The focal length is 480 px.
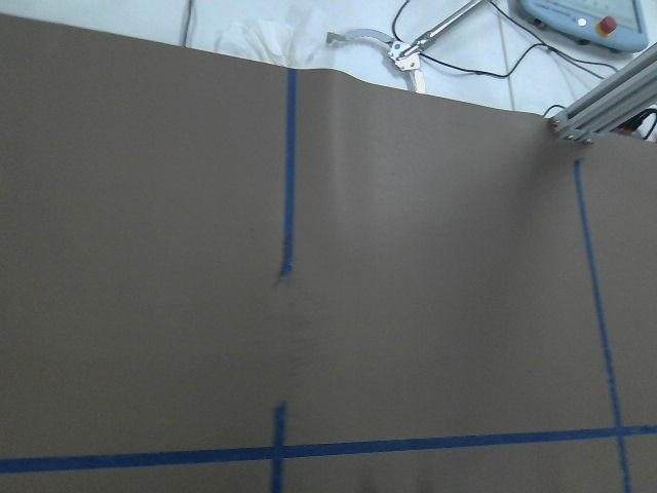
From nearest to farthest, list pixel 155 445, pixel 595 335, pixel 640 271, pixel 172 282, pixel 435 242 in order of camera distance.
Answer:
pixel 155 445, pixel 172 282, pixel 435 242, pixel 595 335, pixel 640 271

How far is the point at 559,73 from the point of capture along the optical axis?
853 millimetres

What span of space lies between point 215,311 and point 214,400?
0.249 feet

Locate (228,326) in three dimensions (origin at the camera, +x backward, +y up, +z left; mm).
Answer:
(-430, -69, 91)

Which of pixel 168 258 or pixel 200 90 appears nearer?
pixel 168 258

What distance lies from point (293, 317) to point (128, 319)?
144 millimetres

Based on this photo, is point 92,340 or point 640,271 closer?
point 92,340

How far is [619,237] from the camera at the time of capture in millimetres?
635

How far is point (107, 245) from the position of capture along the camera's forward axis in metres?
0.415

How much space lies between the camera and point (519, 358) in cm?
52.6

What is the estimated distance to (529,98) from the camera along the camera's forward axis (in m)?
0.809

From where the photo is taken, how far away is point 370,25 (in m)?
0.736

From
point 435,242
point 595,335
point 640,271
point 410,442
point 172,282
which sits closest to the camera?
point 172,282

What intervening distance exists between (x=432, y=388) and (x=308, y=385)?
5.14 inches

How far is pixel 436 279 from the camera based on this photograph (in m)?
0.520

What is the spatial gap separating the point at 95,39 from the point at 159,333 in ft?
0.973

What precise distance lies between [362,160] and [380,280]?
0.137 metres

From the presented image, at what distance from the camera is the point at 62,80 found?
0.445 metres

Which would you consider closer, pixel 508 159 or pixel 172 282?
pixel 172 282

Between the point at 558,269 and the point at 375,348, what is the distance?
270 mm

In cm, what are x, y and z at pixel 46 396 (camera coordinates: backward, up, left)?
(-36.8, -11.4, 21.8)

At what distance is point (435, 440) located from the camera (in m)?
0.466

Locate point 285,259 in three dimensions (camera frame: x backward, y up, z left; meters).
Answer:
(-0.468, -0.010, 0.042)
